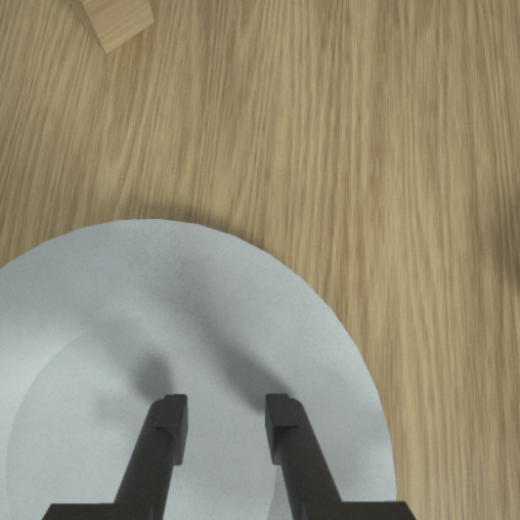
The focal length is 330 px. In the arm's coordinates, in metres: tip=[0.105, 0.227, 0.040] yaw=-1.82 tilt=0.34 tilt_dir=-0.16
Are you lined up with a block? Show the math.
Block: at (112, 16)
Going straight down, the gripper lands at: (227, 406)
Error right in the image ~ -0.055 m
Error up in the image ~ 0.184 m
Image right, in the arm's axes = (cos(yaw), sin(yaw)) = (cos(-1.82), sin(-1.82)) = (-0.247, -0.969)
Image up, in the arm's axes = (-sin(yaw), cos(yaw)) = (0.969, -0.247)
Move = error right * image right + error up * image up = -0.055 * (-0.247, -0.969) + 0.184 * (0.969, -0.247) = (0.192, 0.008) m
Target = tip + move = (0.105, 0.227) + (0.192, 0.008) = (0.297, 0.235) m
Distance to move = sqrt(0.192**2 + 0.008**2) = 0.192 m
Lined up (within 0.02 m)? 0.192 >= 0.02, so no
